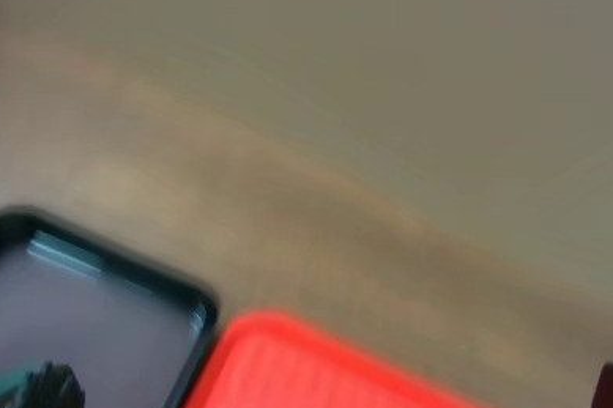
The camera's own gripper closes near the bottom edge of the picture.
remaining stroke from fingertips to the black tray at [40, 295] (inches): 9.7
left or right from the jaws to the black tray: left
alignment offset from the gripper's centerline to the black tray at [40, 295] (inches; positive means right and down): [-8.9, 6.0]
